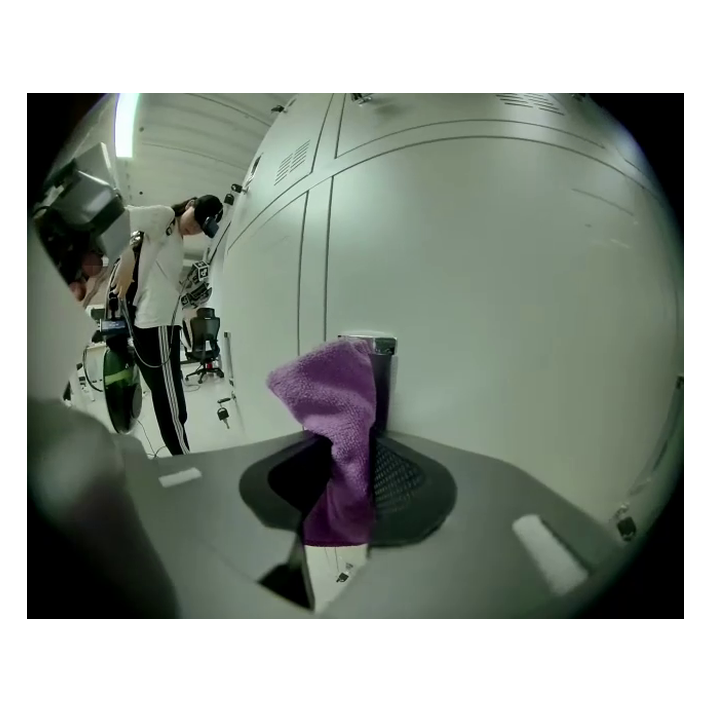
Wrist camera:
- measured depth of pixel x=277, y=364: 0.16m
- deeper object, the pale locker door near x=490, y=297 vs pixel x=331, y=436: Pixel x=331, y=436
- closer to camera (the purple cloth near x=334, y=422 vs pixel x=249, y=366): The purple cloth near x=334, y=422
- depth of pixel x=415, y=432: 0.09m
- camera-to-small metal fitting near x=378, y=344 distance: 0.09m
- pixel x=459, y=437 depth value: 0.07m
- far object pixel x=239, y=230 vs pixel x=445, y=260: Pixel x=239, y=230
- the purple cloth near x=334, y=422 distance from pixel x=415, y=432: 0.05m
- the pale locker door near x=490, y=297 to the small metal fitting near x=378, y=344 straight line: 0.07m
